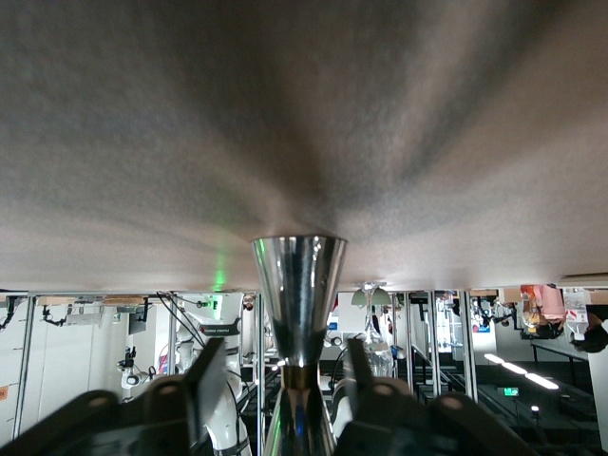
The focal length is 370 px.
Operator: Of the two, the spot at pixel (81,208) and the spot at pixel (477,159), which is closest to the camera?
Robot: spot at pixel (477,159)
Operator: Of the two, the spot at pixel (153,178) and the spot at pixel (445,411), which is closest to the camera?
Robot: spot at pixel (153,178)
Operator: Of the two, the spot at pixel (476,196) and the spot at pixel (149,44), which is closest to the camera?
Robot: spot at pixel (149,44)
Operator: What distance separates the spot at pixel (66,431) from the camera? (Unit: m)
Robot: 0.096
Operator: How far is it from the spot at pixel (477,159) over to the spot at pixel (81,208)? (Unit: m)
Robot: 0.093
